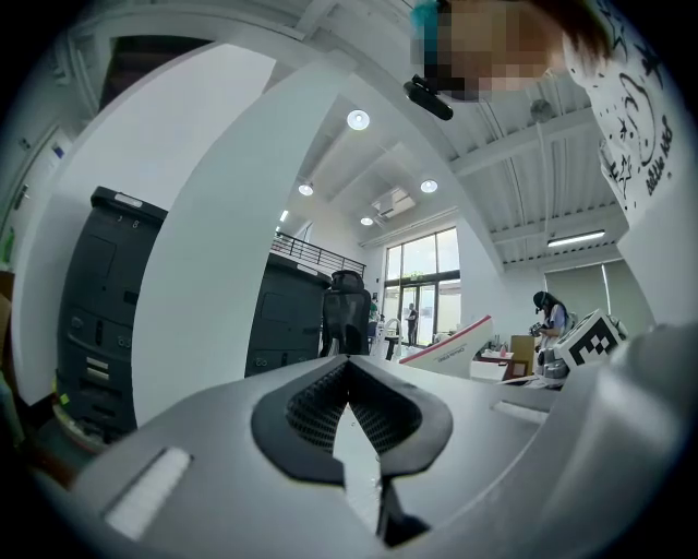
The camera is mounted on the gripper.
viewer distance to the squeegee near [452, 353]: 0.2 meters.
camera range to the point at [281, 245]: 5.6 meters.
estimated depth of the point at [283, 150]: 0.3 meters.
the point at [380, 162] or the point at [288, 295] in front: The point at [288, 295].
